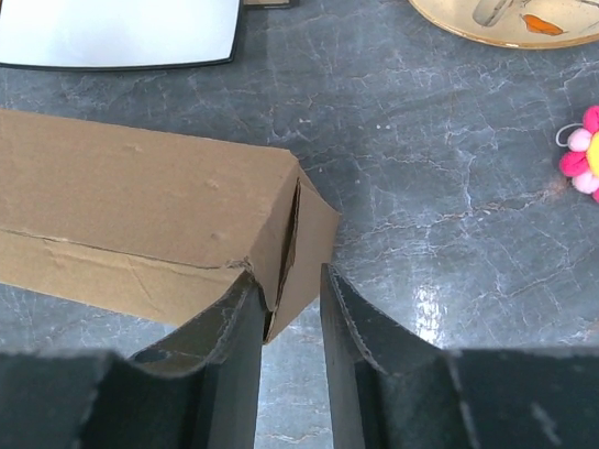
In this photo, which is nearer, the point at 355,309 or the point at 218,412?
the point at 218,412

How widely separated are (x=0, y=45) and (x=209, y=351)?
0.39 metres

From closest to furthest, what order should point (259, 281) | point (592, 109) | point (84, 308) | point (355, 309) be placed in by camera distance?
point (355, 309) < point (259, 281) < point (592, 109) < point (84, 308)

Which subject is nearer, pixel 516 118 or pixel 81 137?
pixel 81 137

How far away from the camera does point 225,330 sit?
0.09m

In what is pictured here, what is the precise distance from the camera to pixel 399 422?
53 mm

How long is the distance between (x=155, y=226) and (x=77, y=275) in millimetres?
38

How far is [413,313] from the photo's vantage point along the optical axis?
1.055 ft

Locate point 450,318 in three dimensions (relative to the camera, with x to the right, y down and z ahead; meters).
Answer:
(0.110, 0.069, 0.317)

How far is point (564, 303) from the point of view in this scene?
0.997 feet

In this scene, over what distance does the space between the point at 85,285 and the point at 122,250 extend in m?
0.03

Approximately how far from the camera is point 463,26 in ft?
0.98

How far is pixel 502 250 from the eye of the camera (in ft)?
1.02

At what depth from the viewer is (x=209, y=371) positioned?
0.206 ft

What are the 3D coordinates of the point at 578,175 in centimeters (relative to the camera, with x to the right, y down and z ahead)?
(19.1, -3.4, 29.2)

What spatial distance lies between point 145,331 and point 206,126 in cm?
17.8

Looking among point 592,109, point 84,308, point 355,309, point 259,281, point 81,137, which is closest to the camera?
point 355,309

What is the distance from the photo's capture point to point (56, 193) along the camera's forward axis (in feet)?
0.50

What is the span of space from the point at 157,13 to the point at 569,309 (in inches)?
14.94

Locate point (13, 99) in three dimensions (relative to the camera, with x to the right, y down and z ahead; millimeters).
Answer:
(-263, -115, 387)

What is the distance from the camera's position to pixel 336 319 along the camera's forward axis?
0.326ft

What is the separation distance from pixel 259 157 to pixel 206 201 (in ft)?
0.09

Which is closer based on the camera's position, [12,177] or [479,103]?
[12,177]
